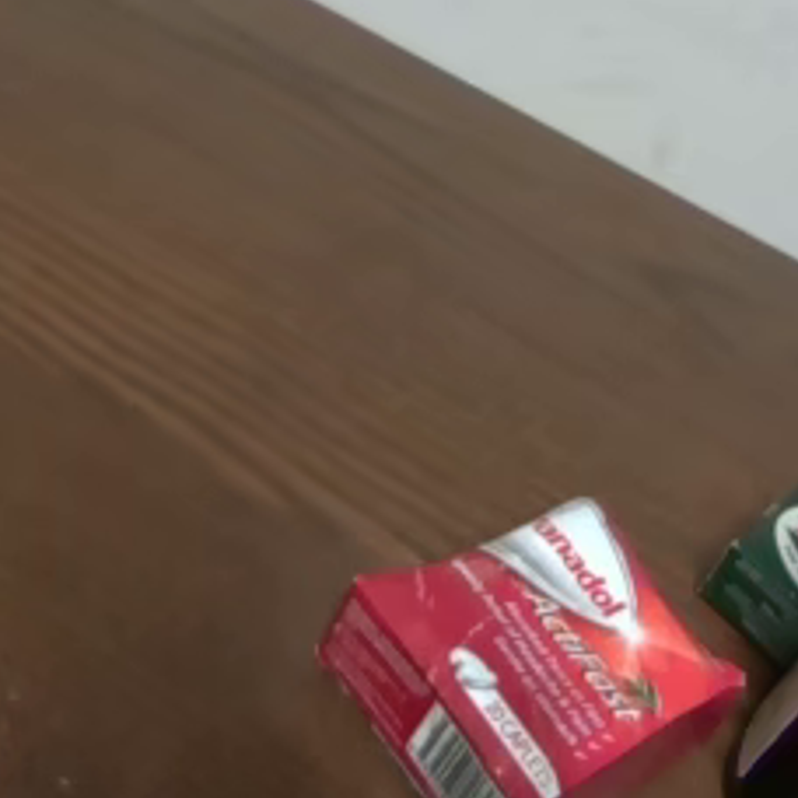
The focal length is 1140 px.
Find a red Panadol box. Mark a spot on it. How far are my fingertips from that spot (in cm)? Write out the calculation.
Where the fingertips would meet: at (466, 673), depth: about 9.5 cm
Red Panadol box: at (512, 652), depth: about 27.2 cm
Ahead = object depth - fingertip depth = 27.2 - 9.5 = 17.7 cm
Right of the fingertips: about 0.9 cm
Down from the fingertips: about 5.8 cm
Straight-line distance = sqrt(ahead^2 + right^2 + down^2) = sqrt(17.7^2 + 0.9^2 + 5.8^2) = 18.6 cm
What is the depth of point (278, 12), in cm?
63.5
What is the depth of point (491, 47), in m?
0.638
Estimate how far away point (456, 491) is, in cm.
36.8
